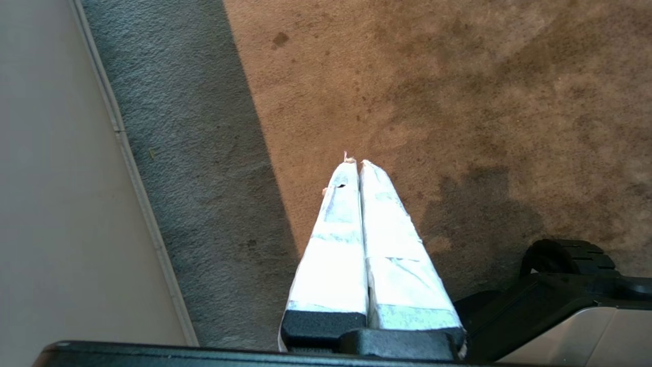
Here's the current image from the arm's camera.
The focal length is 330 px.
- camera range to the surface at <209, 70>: 0.515 metres
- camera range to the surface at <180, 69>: 0.516 metres
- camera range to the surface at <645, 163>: 0.511 metres
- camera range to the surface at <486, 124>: 0.512 metres
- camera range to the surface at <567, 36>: 0.490 metres
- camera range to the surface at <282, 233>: 0.545 metres
